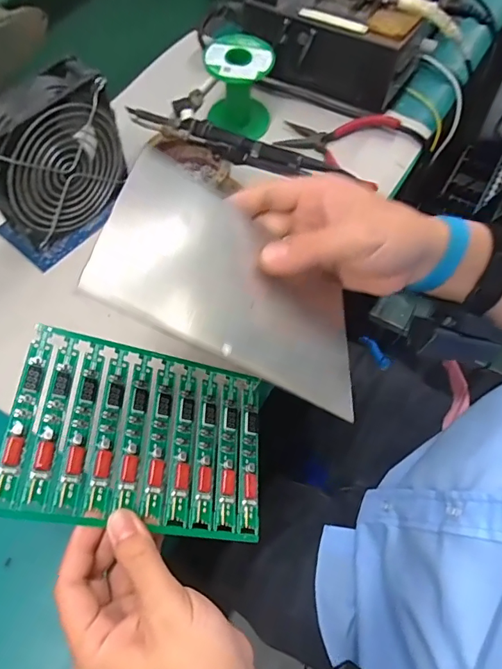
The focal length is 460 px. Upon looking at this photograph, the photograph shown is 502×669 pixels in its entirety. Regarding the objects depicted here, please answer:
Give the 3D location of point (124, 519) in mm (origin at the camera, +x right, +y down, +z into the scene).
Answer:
(-74, 108, 258)

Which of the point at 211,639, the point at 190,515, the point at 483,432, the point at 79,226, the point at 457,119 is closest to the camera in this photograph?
the point at 211,639

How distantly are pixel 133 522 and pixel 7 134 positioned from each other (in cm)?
29.0

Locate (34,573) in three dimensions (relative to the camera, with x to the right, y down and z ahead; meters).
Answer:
(-0.157, 0.173, 0.317)

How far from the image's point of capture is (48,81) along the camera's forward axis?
37.1 centimetres

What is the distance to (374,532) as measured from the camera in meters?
0.44

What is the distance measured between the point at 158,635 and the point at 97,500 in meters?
0.08

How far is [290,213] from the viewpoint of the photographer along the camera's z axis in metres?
0.33

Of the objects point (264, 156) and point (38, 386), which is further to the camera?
point (264, 156)

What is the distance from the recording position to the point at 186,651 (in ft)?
0.72

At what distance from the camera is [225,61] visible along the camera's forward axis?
1.503 ft

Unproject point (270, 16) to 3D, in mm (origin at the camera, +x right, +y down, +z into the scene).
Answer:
(19, -333, 506)

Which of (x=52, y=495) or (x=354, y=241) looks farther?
(x=354, y=241)

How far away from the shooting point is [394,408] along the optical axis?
586 mm

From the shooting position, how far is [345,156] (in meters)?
0.50

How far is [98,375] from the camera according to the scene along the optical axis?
30.0cm

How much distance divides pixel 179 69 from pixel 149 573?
1.931 feet

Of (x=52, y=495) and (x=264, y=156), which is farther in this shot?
(x=264, y=156)

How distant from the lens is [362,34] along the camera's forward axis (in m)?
0.48

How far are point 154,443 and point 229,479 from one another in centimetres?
5.6

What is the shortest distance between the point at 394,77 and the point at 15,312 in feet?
1.48

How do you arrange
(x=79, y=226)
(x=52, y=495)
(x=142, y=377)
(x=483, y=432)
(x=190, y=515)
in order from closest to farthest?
(x=52, y=495)
(x=190, y=515)
(x=142, y=377)
(x=483, y=432)
(x=79, y=226)

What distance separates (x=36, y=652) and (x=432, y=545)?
0.992 ft
